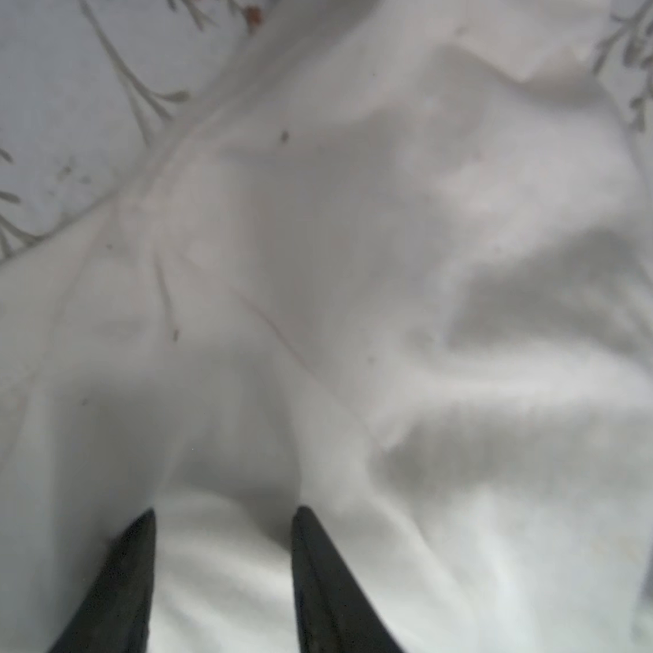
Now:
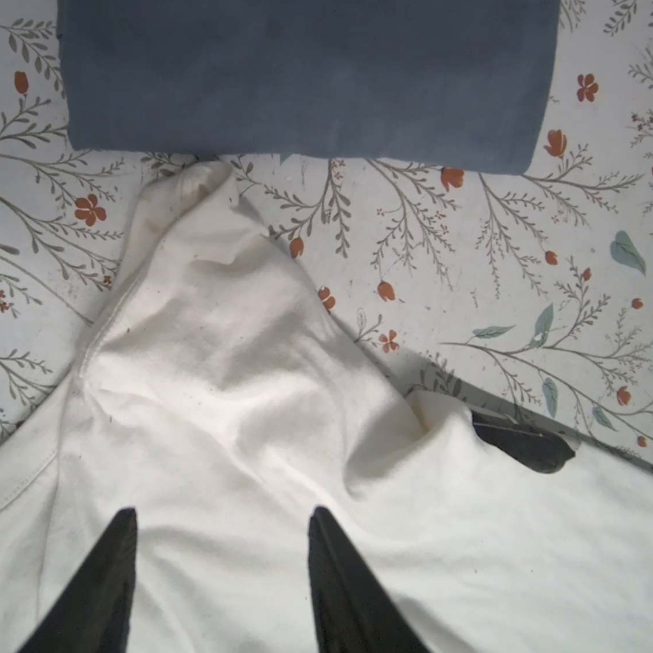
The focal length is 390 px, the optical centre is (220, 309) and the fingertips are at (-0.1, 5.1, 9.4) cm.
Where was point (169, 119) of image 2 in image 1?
out of view
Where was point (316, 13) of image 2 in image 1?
out of view
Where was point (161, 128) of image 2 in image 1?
out of view
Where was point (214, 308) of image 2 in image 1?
[467, 163]
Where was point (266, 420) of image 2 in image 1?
[489, 434]
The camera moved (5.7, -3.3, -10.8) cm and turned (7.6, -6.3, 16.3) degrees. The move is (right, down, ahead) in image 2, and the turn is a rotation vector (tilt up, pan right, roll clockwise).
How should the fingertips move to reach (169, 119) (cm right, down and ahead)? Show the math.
In image 1: out of view, so can't triangulate
Estimated depth: about 17.6 cm
Right of the camera: about -2.3 cm
Down from the camera: about -8.0 cm
From the fingertips = (right, down, depth) - fingertips = (-2.3, -8.0, 17.6) - (-0.1, 5.1, 9.4) = (-2.2, -13.1, 8.2) cm
If I closed now, would that point be between the fingertips? no
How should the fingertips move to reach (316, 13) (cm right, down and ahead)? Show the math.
In image 1: out of view, so can't triangulate
Estimated depth: about 17.8 cm
Right of the camera: about 4.4 cm
Down from the camera: about -12.7 cm
From the fingertips = (right, down, depth) - fingertips = (4.4, -12.7, 17.8) - (-0.1, 5.1, 9.4) = (4.5, -17.8, 8.4) cm
If I closed now, would that point be between the fingertips? no
